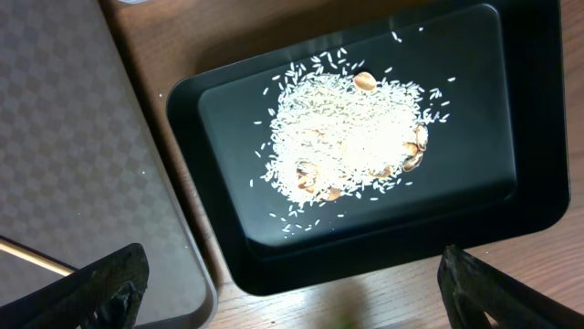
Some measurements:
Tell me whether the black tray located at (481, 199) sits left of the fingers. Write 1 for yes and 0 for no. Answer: 0
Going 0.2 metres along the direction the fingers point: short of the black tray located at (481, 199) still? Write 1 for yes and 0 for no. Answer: 0
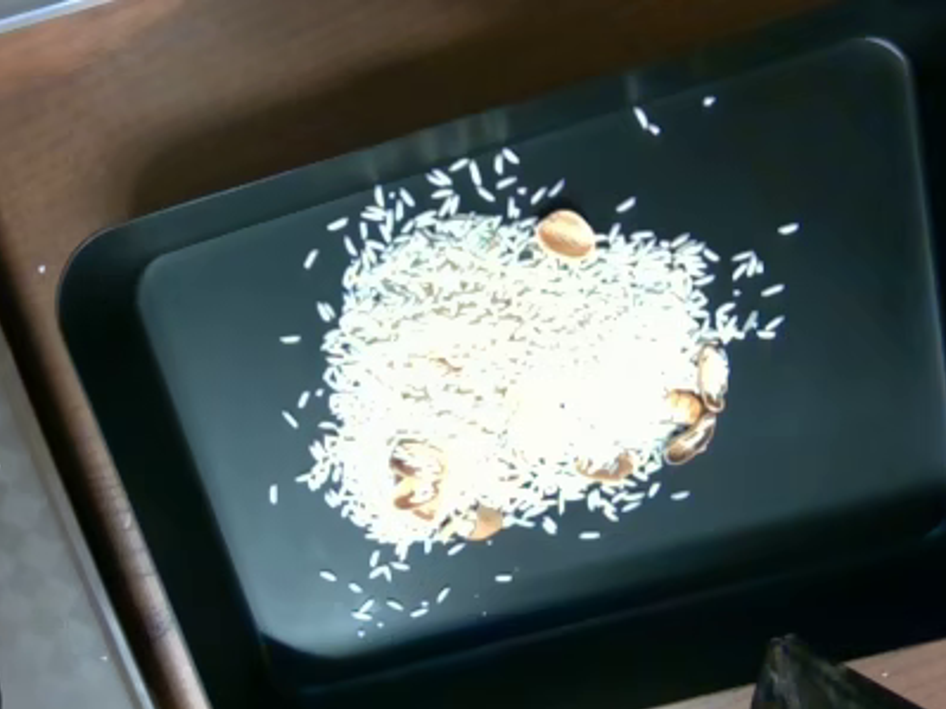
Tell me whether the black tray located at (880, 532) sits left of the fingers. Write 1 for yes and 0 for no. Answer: 0
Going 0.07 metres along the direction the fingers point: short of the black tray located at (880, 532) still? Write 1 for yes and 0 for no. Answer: 1
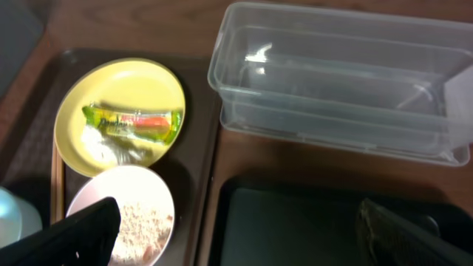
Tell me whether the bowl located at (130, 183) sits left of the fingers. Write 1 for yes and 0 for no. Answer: 1
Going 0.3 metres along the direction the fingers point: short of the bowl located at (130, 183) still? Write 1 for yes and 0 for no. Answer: 0
